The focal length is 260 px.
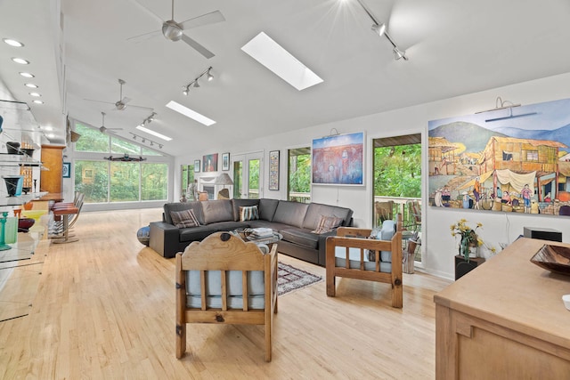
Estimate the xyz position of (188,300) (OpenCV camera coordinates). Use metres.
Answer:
(-0.71, 0.81, 1.93)

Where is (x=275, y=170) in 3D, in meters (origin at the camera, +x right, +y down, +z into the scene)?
(-0.22, -0.46, 6.21)

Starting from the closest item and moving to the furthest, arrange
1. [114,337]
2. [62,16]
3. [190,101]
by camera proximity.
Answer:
1. [114,337]
2. [62,16]
3. [190,101]

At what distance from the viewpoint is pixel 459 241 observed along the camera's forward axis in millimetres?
3412

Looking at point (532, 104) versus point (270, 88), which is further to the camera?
point (270, 88)

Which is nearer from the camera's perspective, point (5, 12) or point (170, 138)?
point (5, 12)

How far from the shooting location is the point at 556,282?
101cm

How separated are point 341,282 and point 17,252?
3.25 meters

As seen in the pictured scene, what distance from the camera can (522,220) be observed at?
2.94 m

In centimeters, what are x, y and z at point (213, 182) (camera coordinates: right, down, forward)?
(-216, -21, 797)

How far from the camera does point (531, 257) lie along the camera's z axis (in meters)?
1.33

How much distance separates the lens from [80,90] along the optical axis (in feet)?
20.9

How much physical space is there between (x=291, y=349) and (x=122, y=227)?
262 inches

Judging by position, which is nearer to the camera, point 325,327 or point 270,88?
point 325,327

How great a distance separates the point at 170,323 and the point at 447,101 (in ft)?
13.4

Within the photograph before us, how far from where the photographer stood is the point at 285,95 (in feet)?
14.6

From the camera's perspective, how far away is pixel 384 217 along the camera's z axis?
438 cm

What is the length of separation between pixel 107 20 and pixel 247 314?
4013mm

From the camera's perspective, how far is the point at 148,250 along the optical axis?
479 cm

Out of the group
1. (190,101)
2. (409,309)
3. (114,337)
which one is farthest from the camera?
(190,101)

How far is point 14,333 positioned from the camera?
219 cm

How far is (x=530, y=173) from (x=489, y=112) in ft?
2.69

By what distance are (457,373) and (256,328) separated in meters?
1.77
